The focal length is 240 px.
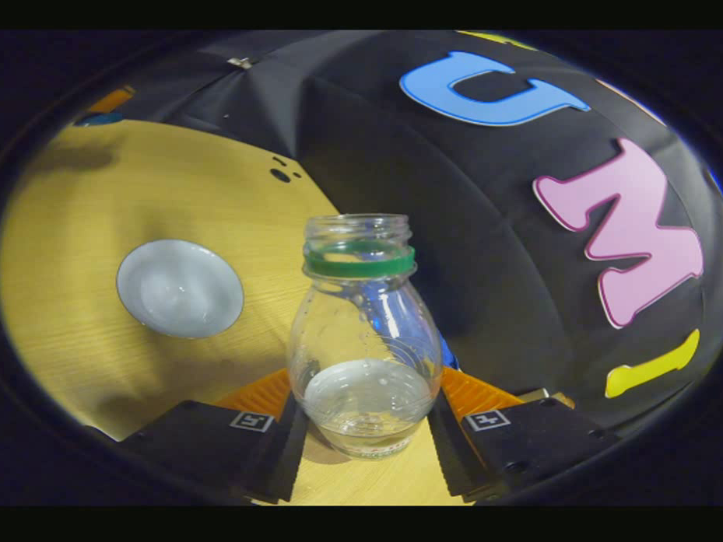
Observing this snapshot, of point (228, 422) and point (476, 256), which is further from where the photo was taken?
point (476, 256)

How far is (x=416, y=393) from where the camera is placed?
83mm

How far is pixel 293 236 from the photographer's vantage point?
1.078 ft

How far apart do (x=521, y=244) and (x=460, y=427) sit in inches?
14.92

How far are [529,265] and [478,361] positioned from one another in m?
0.260

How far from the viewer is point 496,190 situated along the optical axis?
13.03 inches

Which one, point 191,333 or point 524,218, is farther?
point 524,218

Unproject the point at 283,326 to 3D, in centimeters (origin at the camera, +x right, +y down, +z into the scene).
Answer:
(-7.9, 6.3, 22.4)

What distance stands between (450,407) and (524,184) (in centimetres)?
39.9

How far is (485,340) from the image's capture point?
41.5 centimetres

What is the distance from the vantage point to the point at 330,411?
0.266 ft

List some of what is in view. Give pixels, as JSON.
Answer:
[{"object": "water bottle", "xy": [365, 338]}]

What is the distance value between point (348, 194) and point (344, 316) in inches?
18.48

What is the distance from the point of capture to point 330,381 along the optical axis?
0.081m

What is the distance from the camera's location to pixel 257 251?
9.96 inches

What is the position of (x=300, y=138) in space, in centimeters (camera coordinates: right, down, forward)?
(-15.5, -38.7, 48.8)

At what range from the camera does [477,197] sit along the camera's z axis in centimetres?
35.6
